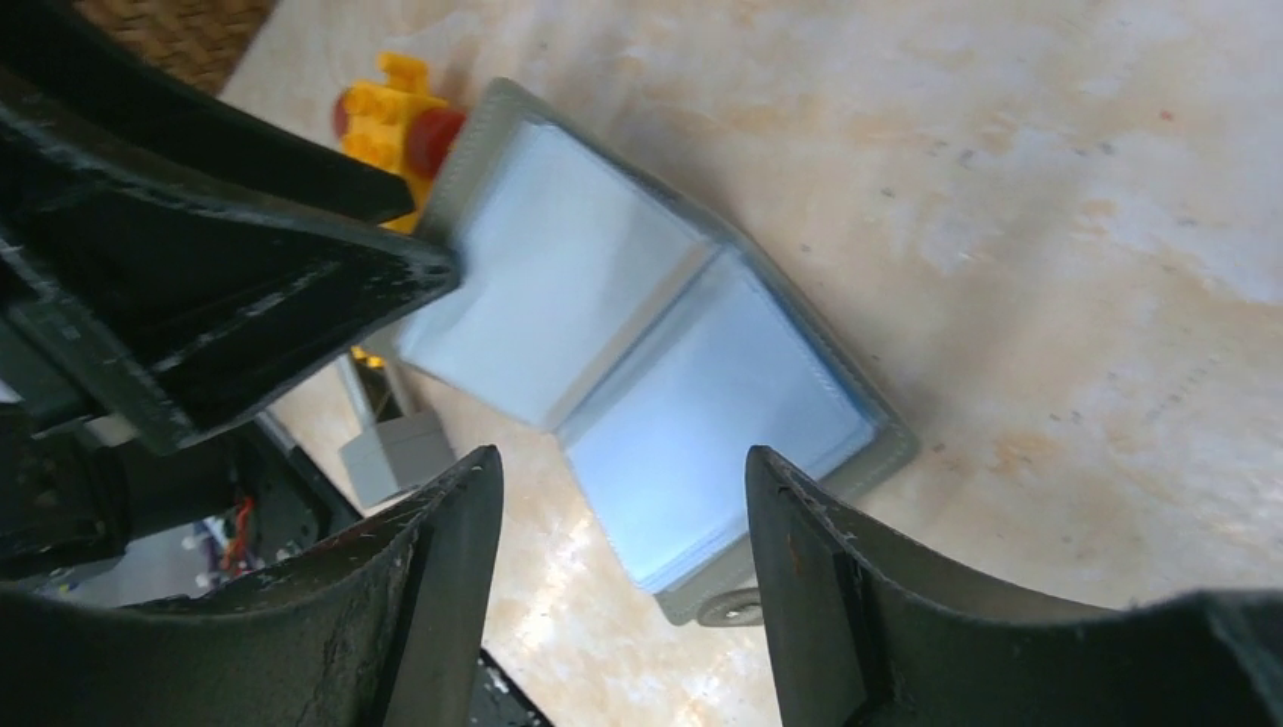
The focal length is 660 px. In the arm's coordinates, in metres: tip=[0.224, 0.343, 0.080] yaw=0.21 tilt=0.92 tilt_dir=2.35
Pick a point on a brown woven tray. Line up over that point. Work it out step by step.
Brown woven tray: at (189, 37)
Spot straight below the gripper: (728, 419)
Gap right in the image ≈ -0.272 m
Gap up in the image ≈ 0.151 m
Image right, in the arm's axes = (cos(yaw), sin(yaw)) = (cos(0.21), sin(0.21)) = (0.978, 0.208)
Image up, in the arm's axes = (-sin(yaw), cos(yaw)) = (-0.208, 0.978)
Move = gap right · image right + gap up · image up = -0.272 · (0.978, 0.208) + 0.151 · (-0.208, 0.978) = (-0.297, 0.091) m
Goal = tip + move = (0.224, 0.343) + (-0.297, 0.091) = (-0.073, 0.434) m
Distance to move = √((-0.297)² + 0.091²) = 0.311 m
Lined up before the move (within 0.02 m)? 0.311 ≥ 0.02, so no
